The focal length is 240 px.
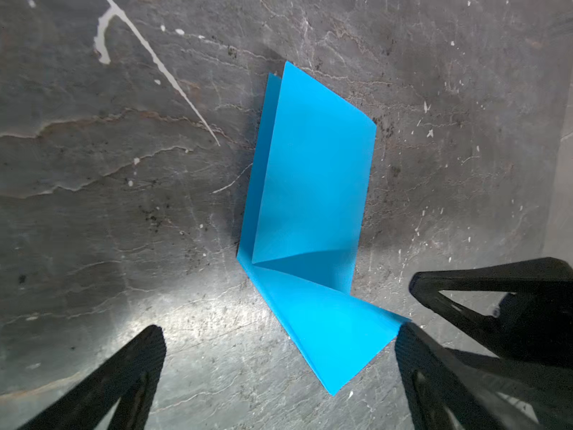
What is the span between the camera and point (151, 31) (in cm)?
10.2

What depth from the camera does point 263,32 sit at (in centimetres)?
13.0

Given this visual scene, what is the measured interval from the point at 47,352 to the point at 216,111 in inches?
4.80

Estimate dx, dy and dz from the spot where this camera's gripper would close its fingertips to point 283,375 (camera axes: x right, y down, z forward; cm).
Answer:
(0.1, 5.5, 7.3)

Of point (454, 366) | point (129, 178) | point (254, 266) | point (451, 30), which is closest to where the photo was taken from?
point (454, 366)

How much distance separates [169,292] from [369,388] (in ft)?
0.670

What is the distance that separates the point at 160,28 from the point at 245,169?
71mm

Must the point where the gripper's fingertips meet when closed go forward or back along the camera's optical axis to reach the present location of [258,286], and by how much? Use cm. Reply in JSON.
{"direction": "forward", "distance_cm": 3.9}

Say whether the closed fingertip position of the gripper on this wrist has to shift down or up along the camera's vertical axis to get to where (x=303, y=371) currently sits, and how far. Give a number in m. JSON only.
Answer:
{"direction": "down", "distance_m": 0.059}

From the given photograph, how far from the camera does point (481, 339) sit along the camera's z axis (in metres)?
0.161

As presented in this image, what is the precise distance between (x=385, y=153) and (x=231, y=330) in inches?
6.68

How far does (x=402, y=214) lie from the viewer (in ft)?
0.733

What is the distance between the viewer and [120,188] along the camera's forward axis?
4.09 inches

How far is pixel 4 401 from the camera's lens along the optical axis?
0.307ft

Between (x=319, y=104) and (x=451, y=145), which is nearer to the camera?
(x=319, y=104)

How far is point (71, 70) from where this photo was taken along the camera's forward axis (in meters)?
0.090

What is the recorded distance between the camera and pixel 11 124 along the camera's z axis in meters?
0.083

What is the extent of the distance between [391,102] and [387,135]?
0.084ft

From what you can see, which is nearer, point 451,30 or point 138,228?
point 138,228

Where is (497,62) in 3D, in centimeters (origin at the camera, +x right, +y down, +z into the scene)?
(26.4, -17.9, 29.9)

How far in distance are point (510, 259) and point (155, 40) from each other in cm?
54.4

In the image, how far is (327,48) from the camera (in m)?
0.155

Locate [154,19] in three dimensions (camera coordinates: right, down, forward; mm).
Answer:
(-59, -82, 102)

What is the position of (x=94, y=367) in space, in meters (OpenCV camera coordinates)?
(-0.086, 0.063, 0.108)

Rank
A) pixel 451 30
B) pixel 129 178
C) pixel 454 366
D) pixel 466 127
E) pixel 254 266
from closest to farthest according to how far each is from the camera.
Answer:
pixel 454 366 → pixel 129 178 → pixel 254 266 → pixel 451 30 → pixel 466 127

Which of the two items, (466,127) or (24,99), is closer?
(24,99)

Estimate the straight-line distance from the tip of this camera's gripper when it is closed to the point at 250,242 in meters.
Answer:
0.048
